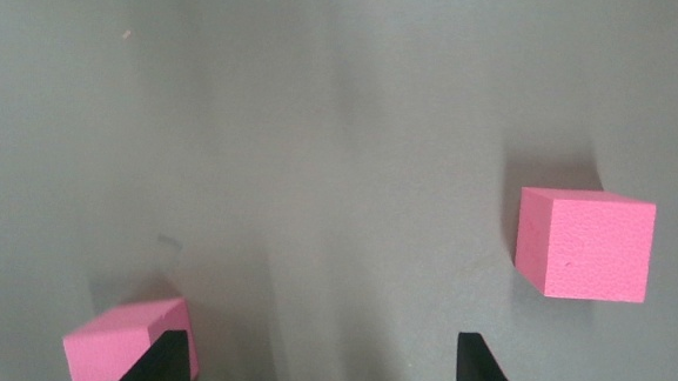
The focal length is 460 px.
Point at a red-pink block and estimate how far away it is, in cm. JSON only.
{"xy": [584, 240], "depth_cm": 26.8}
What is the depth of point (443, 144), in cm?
32.6
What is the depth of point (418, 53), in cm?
32.0
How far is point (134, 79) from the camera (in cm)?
33.3
